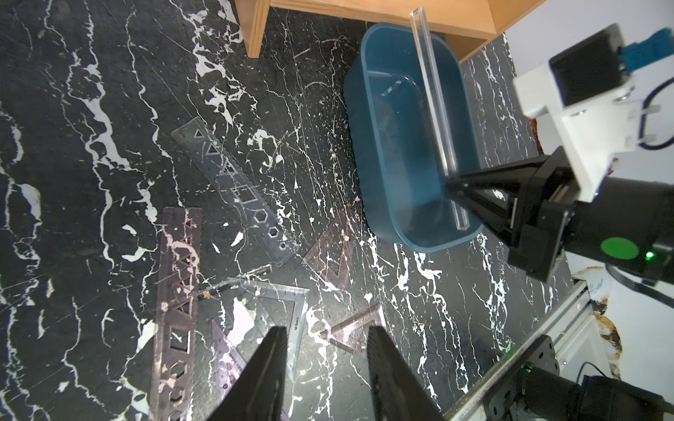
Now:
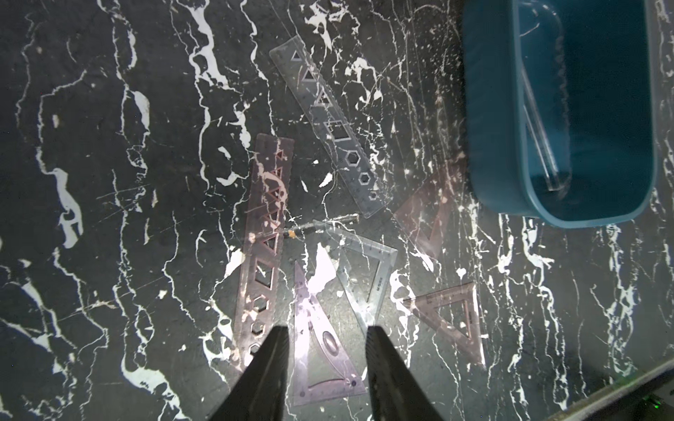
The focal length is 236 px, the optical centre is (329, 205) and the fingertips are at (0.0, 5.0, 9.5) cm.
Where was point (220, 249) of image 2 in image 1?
[130, 324]
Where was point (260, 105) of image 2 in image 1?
[166, 181]
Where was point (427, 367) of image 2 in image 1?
[348, 388]
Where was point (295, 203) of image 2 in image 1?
[208, 265]
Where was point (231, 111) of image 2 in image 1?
[134, 190]
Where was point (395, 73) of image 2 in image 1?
[293, 139]
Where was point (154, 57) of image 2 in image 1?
[44, 149]
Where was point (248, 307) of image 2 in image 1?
[164, 376]
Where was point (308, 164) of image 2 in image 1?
[218, 227]
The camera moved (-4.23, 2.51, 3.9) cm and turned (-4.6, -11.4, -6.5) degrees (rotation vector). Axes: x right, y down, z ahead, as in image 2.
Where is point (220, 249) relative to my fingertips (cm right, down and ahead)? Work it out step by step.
Match in image 1: (130, 324)
Lens distortion: small
With the camera's turn undone = (130, 324) rotated by (4.6, 11.4, 6.5) degrees = (195, 271)
Disparity in x = 195 − 220 = -25 px
Pixels from centre = 195 − 329 = -134 px
Depth = (focal length × move right − pixels from centre × move ahead) / disparity = (236 × (-4.23) − (-134) × 3.9) / (-25) = (-998.28 − (-522.6)) / (-25) = -475.68 / (-25) = 19.0 cm
Right of the camera ≈ -8.7 cm
Down from the camera ≈ 3.3 cm
Offset = (right, down, depth) − fingertips = (-8.7, 3.3, 19.0) − (0.0, 5.0, 9.5) = (-8.7, -1.7, 9.5) cm
Between the fingers? no
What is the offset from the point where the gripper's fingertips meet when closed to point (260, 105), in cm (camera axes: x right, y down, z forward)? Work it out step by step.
Match in image 1: (166, 181)
Lens distortion: small, but non-square pixels can throw off triangulation
Depth by eye ≈ 19.6 cm
Right of the camera ≈ -5.7 cm
Down from the camera ≈ -7.8 cm
Offset = (right, down, depth) − fingertips = (-5.7, -7.8, 19.6) − (0.0, 5.0, 9.5) = (-5.7, -12.8, 10.1) cm
Between the fingers? no
